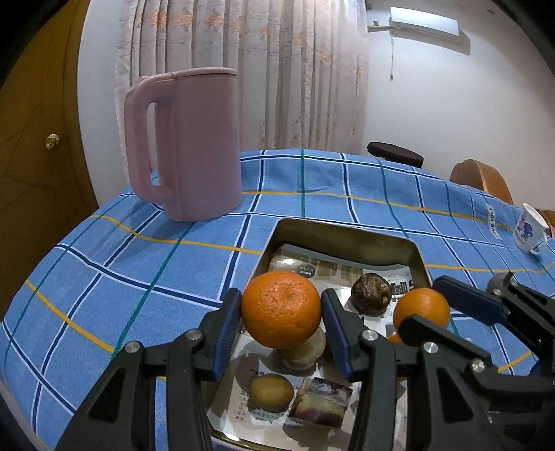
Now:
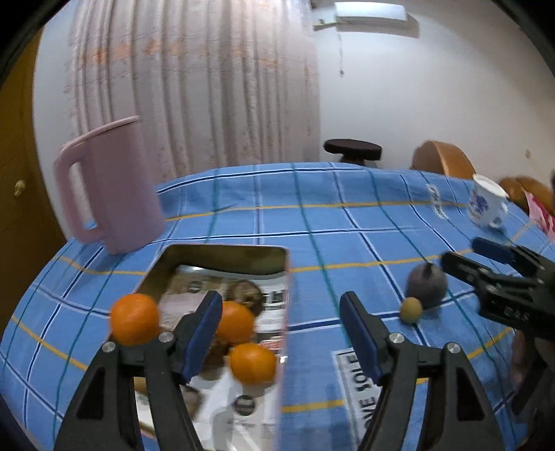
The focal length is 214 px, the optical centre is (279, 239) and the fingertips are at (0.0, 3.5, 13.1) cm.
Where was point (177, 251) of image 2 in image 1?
[289, 227]
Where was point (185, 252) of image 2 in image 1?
[296, 230]
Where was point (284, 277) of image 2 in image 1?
[401, 269]
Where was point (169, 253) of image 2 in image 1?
[282, 228]
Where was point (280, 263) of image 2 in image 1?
[396, 255]
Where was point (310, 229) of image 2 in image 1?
[402, 227]
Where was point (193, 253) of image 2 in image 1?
[305, 232]
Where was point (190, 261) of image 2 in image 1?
[298, 240]
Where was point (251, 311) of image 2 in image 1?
[383, 302]
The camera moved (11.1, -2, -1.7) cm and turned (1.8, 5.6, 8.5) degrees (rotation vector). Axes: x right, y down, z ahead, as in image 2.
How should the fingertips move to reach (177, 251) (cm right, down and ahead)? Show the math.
Same point in image 1: (289, 227)
Lens distortion: too large to triangulate
Depth ≈ 23.9 cm
Right of the camera ≈ -12.5 cm
Down from the camera ≈ 1.5 cm
Offset = (right, down, depth) − fingertips = (-12.5, 1.5, 23.9) − (0.0, 3.5, 13.1) = (-12.5, -2.0, 10.8) cm
Is that point where the fingertips would close? no
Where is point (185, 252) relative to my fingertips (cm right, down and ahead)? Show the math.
Same point in image 1: (296, 230)
Lens distortion: too large to triangulate
Depth ≈ 24.1 cm
Right of the camera ≈ -11.5 cm
Down from the camera ≈ 1.7 cm
Offset = (right, down, depth) − fingertips = (-11.5, 1.7, 24.1) − (0.0, 3.5, 13.1) = (-11.5, -1.8, 11.0) cm
Is that point where the fingertips would close? no
